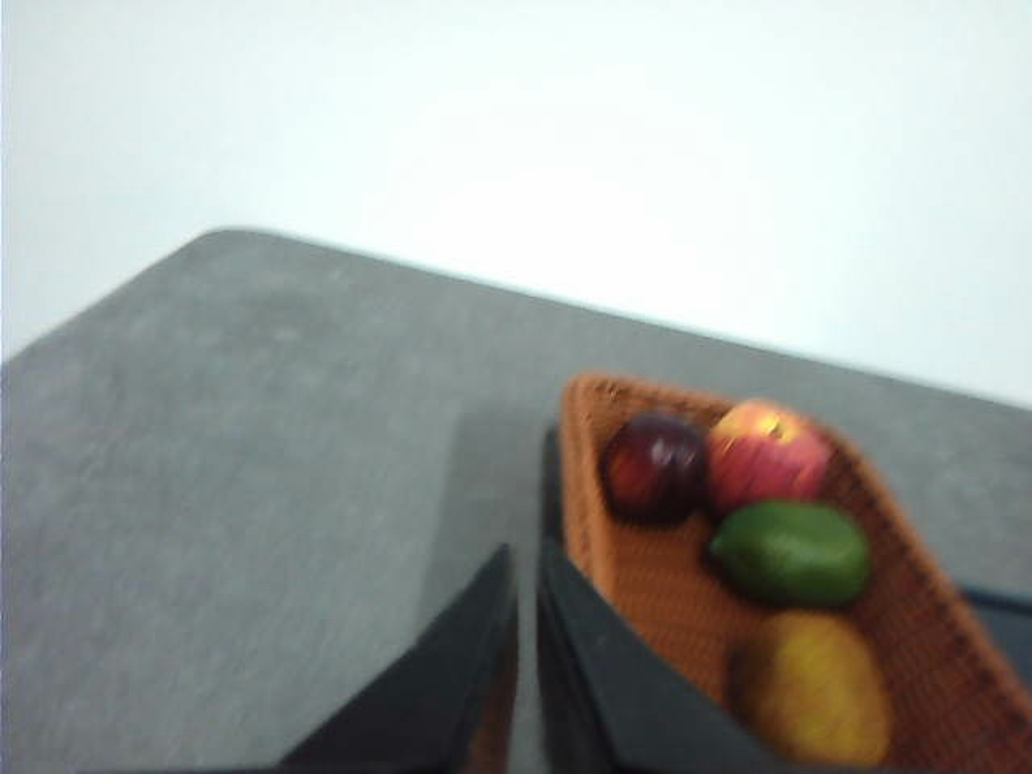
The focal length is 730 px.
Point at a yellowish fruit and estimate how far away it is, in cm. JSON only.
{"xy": [815, 686], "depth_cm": 29.0}
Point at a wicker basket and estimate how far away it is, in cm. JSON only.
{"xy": [645, 599], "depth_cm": 37.7}
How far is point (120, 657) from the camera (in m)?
0.288
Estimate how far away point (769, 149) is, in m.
0.688
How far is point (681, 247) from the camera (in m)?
0.736
